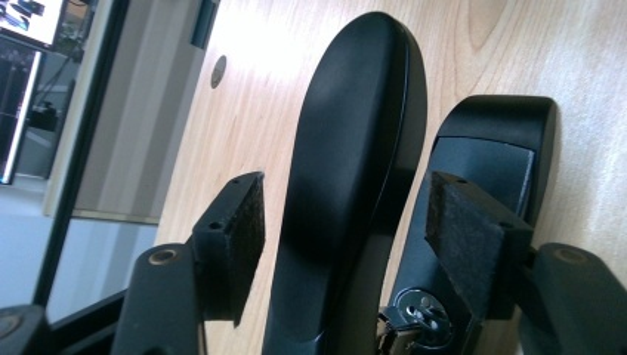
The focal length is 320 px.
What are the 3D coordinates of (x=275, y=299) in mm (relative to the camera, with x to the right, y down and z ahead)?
(-10, 33, 84)

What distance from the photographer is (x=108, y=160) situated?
1263mm

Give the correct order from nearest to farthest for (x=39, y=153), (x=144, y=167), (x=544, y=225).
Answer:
(x=544, y=225)
(x=144, y=167)
(x=39, y=153)

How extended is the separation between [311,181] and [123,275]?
1507 millimetres

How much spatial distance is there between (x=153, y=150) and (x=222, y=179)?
1.166 metres

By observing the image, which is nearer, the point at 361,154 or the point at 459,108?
the point at 361,154

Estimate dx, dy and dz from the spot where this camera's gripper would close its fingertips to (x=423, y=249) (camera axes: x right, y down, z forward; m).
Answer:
(0.043, 0.028, 0.041)

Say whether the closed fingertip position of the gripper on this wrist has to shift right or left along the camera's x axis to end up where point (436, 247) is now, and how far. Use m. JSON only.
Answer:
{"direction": "right", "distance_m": 0.027}

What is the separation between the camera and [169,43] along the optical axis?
1345 millimetres

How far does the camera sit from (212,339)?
322 millimetres

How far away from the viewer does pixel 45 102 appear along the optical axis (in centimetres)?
158.8

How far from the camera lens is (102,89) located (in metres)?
0.969

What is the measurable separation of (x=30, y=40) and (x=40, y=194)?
66.2 centimetres

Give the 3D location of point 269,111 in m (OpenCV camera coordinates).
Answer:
(-0.043, -0.064, 0.319)

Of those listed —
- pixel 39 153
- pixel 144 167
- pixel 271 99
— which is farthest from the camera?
pixel 39 153

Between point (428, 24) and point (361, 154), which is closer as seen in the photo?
point (361, 154)

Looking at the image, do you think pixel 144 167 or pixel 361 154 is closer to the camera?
pixel 361 154

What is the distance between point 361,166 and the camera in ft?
0.260

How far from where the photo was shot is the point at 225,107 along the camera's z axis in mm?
410

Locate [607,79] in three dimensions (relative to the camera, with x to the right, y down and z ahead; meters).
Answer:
(0.114, -0.038, 0.124)

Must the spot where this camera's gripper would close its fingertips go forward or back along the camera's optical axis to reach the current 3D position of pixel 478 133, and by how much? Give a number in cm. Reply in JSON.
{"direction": "forward", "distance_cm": 3.2}

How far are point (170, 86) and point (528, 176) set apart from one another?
149.9 centimetres

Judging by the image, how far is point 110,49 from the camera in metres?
0.974

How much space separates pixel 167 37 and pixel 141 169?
565 millimetres

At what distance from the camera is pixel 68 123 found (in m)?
1.209

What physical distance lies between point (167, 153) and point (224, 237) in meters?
1.494

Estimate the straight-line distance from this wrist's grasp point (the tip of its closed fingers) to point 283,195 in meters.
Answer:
0.166
